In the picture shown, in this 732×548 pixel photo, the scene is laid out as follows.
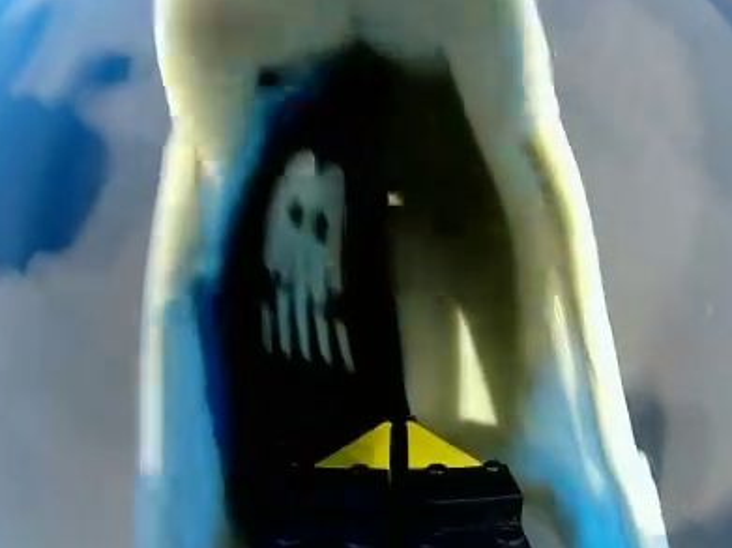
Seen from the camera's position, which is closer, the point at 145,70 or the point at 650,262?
the point at 650,262

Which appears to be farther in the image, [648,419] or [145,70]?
[145,70]

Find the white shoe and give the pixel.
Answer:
[517, 287]

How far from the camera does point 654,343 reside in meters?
0.131

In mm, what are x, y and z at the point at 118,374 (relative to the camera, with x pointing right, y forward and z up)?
(-105, 139, -42)

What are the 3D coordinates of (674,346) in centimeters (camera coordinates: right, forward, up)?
(13.1, 13.0, -3.2)

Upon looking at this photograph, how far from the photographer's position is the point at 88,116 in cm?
15.7

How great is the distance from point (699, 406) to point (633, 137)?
129 mm

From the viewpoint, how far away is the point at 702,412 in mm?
124

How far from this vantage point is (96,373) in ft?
0.458

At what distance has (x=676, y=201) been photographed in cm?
13.8

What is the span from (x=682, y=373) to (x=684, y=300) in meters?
0.033

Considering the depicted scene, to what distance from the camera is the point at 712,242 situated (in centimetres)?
13.4

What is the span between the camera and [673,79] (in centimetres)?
14.6

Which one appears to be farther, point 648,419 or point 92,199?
point 92,199

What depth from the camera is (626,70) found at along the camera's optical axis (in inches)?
5.80

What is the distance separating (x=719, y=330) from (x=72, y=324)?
299 millimetres

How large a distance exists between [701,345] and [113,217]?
0.268 meters
